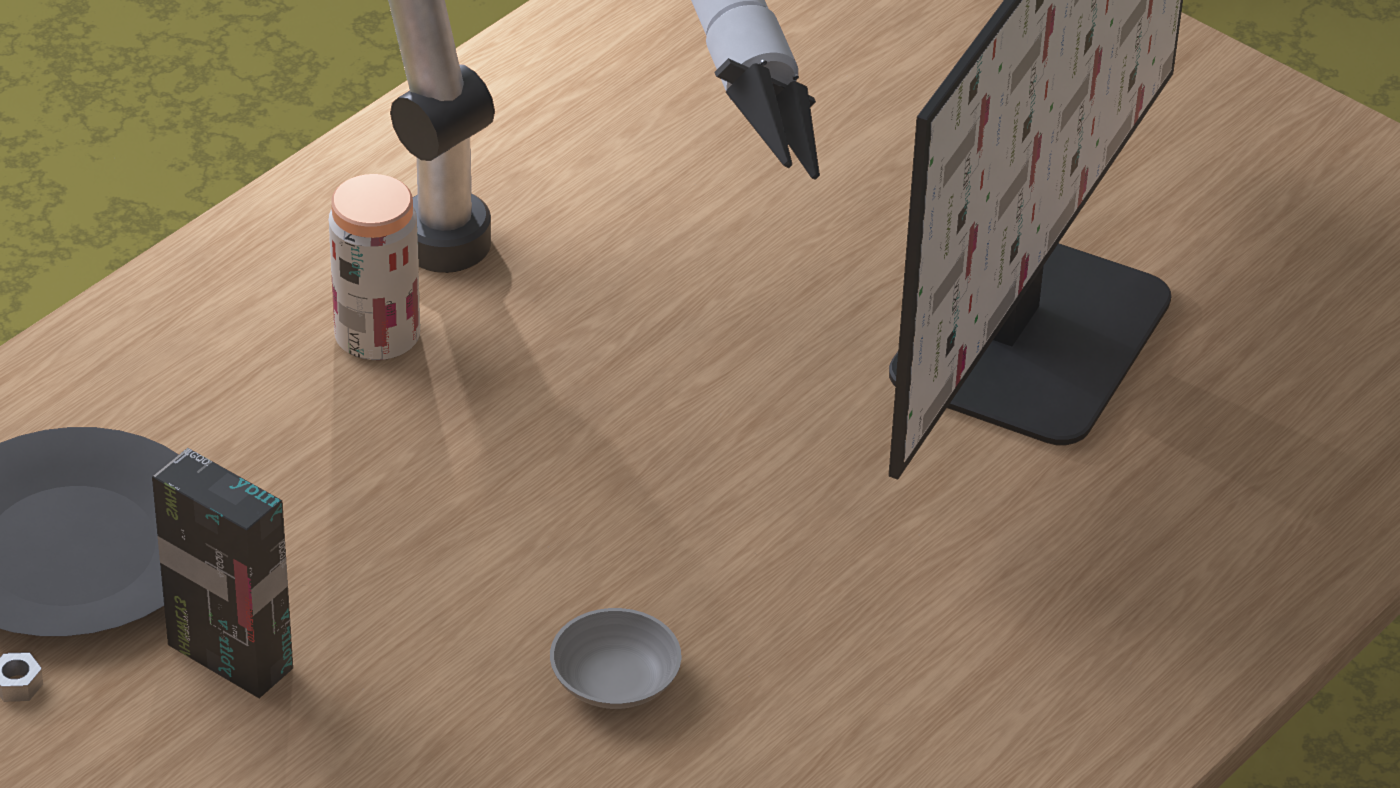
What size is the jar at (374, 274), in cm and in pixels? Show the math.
True size ≈ 15.1 cm
Edge pixels: (371, 174), (377, 359)
Size in pixels = √((377 − 371)² + (359 − 174)²) = 185 px
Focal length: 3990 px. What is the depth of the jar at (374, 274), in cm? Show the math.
Distance from the camera = focal length × true size / size in pixels = 3990 × 15.1 / 185 = 325.7 cm
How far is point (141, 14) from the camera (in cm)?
463.7
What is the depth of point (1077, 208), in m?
3.19
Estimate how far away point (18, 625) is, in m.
2.92
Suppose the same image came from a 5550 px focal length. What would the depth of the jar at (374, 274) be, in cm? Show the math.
Distance from the camera = focal length × true size / size in pixels = 5550 × 15.1 / 185 = 453.0 cm
